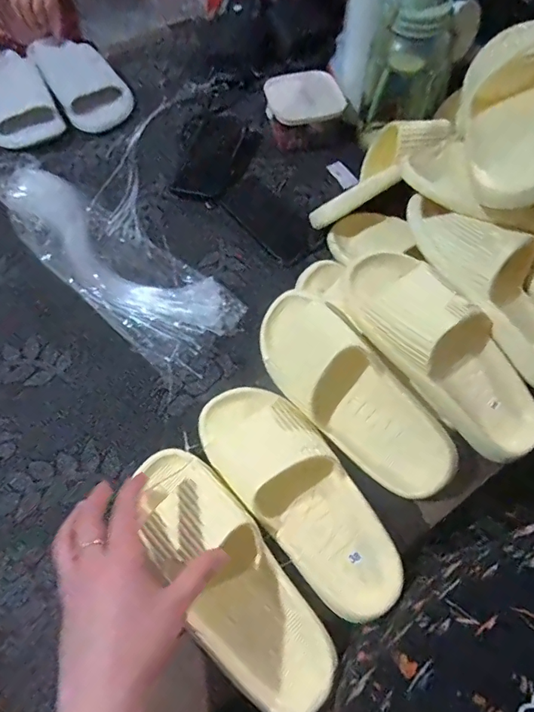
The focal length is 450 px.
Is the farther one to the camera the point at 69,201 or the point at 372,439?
the point at 69,201

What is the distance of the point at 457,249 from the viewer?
486mm

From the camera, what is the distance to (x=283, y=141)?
27.38 inches

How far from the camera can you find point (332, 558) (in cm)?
41.6

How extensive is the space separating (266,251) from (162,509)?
360 millimetres

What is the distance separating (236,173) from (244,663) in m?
0.613

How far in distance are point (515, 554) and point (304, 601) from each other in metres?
0.205

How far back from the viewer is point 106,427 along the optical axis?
0.505m

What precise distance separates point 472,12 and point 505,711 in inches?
32.34

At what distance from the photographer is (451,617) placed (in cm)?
25.6

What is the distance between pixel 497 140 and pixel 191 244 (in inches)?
15.42

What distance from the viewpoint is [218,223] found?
2.112 feet

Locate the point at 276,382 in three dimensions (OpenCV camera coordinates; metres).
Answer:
(0.010, 0.030, 0.511)

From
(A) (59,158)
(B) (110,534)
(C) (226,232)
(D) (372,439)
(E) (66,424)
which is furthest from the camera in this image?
(A) (59,158)

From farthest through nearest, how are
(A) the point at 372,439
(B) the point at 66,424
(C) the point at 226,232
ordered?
(C) the point at 226,232
(B) the point at 66,424
(A) the point at 372,439

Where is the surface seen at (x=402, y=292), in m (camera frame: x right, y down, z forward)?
(0.140, -0.065, 0.470)

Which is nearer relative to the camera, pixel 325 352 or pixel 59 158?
pixel 325 352

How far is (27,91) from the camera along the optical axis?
2.412 ft

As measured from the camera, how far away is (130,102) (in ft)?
2.530

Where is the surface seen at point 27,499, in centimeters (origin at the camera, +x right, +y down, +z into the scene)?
(-24.8, 14.9, 47.1)

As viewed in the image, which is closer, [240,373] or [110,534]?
[110,534]

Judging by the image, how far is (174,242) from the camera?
633 millimetres

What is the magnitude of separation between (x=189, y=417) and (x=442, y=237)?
0.343m
